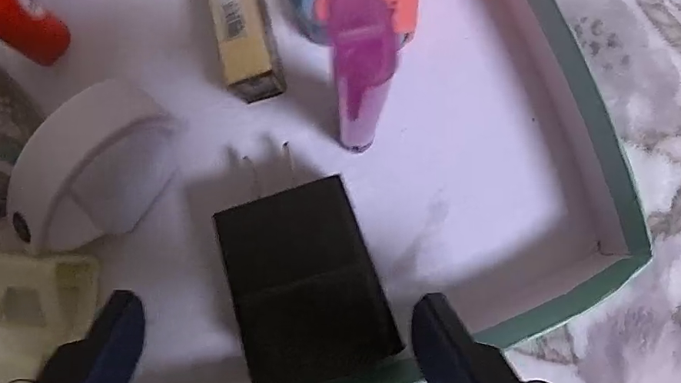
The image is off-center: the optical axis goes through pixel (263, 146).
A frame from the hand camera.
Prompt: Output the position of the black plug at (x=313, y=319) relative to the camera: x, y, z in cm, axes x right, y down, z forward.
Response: (1.0, 3.8, 11.8)

